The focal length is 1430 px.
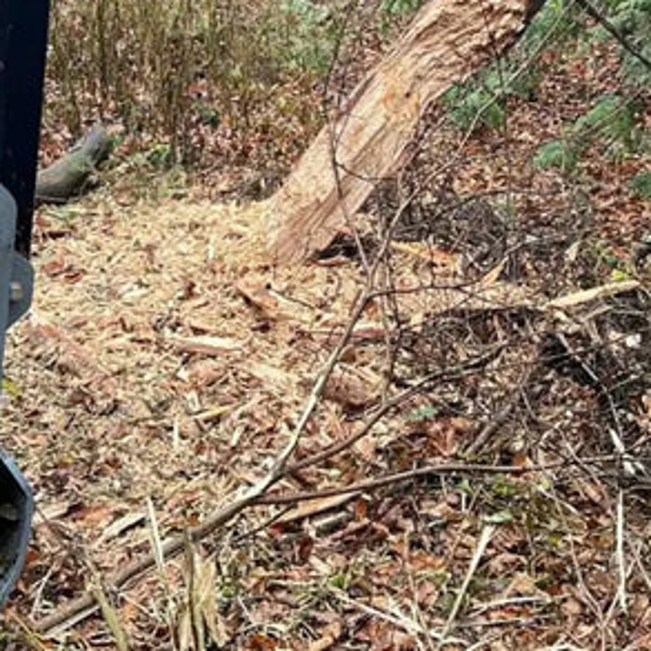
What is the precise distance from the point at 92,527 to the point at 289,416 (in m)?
0.63

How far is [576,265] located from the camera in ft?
12.4

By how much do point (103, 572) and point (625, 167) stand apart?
3250 millimetres

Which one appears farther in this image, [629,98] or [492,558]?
[629,98]

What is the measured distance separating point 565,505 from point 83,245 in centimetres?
196

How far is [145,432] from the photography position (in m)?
3.30

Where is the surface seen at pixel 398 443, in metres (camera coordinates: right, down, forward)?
(0.16, 0.25, 3.18)

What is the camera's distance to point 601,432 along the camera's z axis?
10.3ft

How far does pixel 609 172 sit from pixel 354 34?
1.18 meters

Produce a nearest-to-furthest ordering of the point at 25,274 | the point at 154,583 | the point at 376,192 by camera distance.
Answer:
the point at 25,274 < the point at 154,583 < the point at 376,192

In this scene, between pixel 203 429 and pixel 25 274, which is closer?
pixel 25 274

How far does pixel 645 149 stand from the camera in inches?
208

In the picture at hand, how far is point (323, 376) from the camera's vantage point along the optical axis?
113 inches

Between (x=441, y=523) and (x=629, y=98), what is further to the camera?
(x=629, y=98)

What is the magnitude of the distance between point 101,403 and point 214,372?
310mm

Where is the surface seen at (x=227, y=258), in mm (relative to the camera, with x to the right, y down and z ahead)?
(-283, -192, 4144)

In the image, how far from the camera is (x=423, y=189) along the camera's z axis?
3846 millimetres

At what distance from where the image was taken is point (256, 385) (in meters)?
3.49

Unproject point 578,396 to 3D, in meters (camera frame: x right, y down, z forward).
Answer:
(0.55, 0.15, 3.21)

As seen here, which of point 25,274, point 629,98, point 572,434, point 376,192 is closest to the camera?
point 25,274

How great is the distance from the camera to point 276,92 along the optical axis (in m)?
5.22

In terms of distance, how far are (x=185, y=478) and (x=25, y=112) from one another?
105 centimetres

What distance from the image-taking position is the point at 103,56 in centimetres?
528
